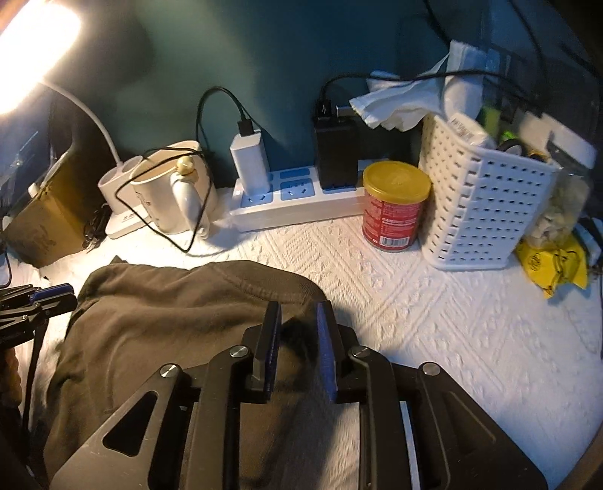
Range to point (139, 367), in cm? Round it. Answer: Approximately 12 centimetres.
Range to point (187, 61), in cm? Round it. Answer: Approximately 16 centimetres.
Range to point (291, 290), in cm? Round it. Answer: Approximately 15 centimetres.
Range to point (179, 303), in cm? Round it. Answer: Approximately 15 centimetres.
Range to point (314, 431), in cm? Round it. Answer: Approximately 11 centimetres.
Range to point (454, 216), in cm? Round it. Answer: Approximately 14 centimetres.
